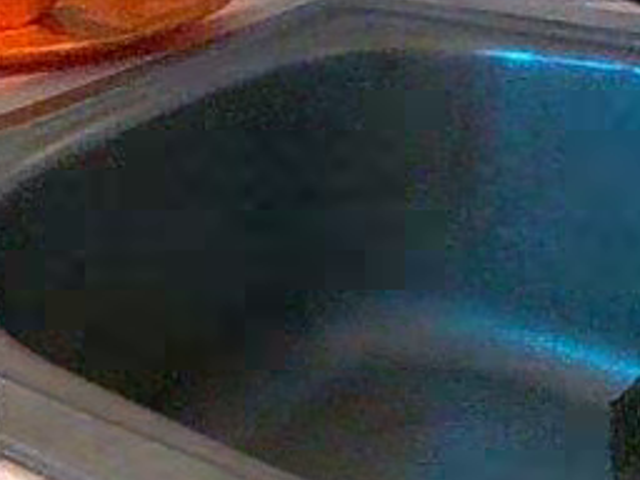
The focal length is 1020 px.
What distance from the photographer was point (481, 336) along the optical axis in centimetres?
52.1

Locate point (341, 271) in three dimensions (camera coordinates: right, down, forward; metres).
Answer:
(0.010, 0.016, 0.512)

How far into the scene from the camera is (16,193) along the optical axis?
0.330 m

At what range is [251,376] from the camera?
1.559ft

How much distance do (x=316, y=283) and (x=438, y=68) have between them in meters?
0.119

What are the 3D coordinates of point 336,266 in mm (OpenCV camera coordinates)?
(7, 14, 510)

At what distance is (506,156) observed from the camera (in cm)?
49.8

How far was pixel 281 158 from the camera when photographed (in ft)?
1.536

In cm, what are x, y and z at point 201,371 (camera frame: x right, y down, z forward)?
(-5.4, 5.9, 44.7)

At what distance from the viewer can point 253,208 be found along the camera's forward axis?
1.507 ft

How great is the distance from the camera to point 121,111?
39.4cm

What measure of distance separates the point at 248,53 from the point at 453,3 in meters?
0.130

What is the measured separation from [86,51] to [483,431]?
250mm

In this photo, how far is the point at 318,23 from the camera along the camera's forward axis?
515 mm

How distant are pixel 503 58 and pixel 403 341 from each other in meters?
0.147

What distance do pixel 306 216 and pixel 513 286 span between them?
0.112 m

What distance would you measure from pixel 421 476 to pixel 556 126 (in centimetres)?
17.5

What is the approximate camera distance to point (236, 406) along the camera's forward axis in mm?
462
